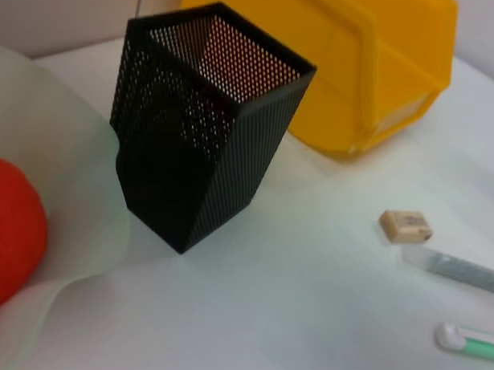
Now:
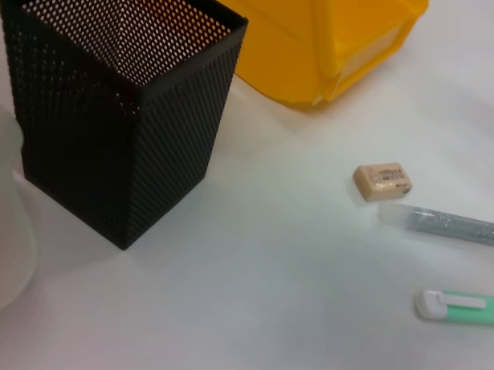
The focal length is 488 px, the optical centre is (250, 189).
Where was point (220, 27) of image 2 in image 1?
[291, 72]
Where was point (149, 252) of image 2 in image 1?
[202, 258]
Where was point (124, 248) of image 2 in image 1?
[182, 252]
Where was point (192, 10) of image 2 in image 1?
[268, 56]
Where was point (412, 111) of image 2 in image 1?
[431, 173]
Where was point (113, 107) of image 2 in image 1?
[209, 120]
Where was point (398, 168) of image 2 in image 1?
[421, 217]
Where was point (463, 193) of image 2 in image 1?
[476, 247]
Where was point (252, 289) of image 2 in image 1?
[291, 302]
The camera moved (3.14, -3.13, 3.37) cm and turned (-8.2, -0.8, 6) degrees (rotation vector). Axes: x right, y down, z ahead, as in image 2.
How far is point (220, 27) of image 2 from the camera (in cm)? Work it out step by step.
In image 1: (291, 72)
Lens distortion: small
Corrected for the turn = (291, 72) rotated by (8.2, 0.8, -6) degrees = (283, -9)
Shift in x = 283 − 220 = 63 px
Pixels from centre = 283 − 250 = 33 px
Depth = (focal length × move right − pixels from centre × move ahead) ÷ shift = (488 × 3.14 − 33 × 3.37) ÷ 63 = (1532.32 − 111.21) ÷ 63 = 1421.11 ÷ 63 = 22.6 cm
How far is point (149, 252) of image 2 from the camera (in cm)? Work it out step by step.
In image 1: (202, 258)
Lens distortion: small
Corrected for the turn = (202, 258) rotated by (8.2, 0.8, -6) degrees = (213, 192)
Shift in x = 213 − 149 = 64 px
Pixels from centre = 213 − 250 = -37 px
Depth = (focal length × move right − pixels from centre × move ahead) ÷ shift = (488 × 3.14 − (-37) × 3.37) ÷ 64 = (1532.32 − (-124.69)) ÷ 64 = 1657.01 ÷ 64 = 25.9 cm
